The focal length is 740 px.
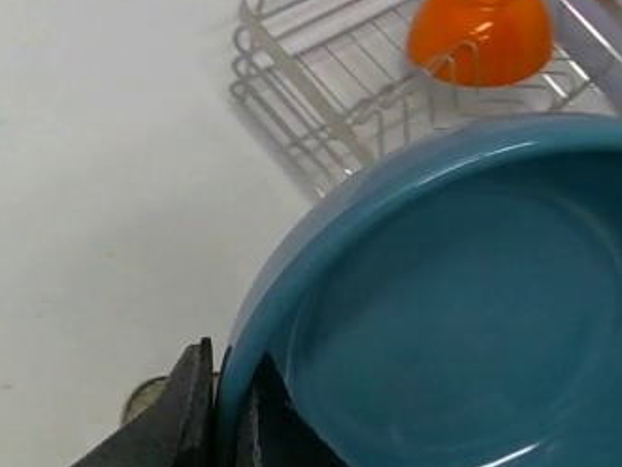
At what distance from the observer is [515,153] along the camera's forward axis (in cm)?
11.1

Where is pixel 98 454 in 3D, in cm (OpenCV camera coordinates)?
(-2.6, 2.7, 8.7)

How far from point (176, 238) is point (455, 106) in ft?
0.92

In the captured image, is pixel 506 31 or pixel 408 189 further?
pixel 506 31

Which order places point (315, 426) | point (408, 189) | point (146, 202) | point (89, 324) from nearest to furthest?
point (408, 189) < point (315, 426) < point (89, 324) < point (146, 202)

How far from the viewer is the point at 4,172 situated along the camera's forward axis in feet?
1.56

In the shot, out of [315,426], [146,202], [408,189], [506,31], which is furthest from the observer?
[506,31]

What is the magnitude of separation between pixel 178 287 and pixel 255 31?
17.1cm

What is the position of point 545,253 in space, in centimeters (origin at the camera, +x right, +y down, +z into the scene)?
(4.9, 0.4, 15.9)

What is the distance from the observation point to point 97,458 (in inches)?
3.40

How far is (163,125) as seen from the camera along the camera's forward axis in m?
0.54

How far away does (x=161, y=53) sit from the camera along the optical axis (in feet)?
1.85

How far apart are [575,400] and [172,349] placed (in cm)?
32.8

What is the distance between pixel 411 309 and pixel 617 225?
4.5 centimetres

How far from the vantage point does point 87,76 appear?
53.1 cm

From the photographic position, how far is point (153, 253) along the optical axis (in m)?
0.49

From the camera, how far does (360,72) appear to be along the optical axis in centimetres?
61.5

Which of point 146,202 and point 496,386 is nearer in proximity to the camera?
point 496,386

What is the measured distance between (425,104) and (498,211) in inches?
19.32

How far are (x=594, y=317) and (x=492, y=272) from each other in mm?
27

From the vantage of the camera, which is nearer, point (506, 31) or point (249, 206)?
point (249, 206)

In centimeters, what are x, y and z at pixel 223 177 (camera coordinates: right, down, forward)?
(-6.4, -4.0, 53.4)

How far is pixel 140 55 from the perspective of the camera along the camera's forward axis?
556 millimetres
